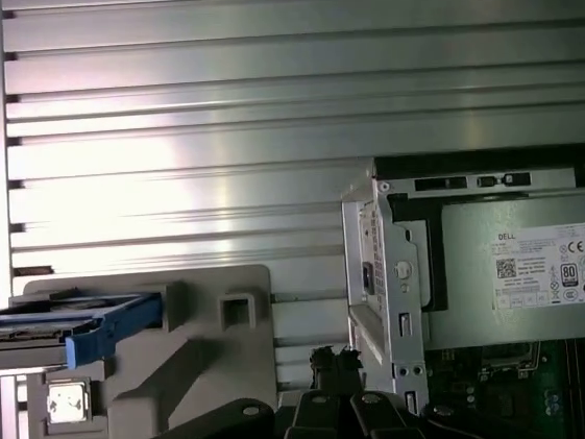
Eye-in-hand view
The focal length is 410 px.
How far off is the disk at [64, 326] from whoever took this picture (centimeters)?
23.0 cm
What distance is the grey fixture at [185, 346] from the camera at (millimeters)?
345 mm
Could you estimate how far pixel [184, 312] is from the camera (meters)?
0.365 m
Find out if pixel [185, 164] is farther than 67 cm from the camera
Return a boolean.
false
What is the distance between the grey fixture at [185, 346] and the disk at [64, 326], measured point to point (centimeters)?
13.0 cm
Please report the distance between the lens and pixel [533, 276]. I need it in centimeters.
21.3 cm
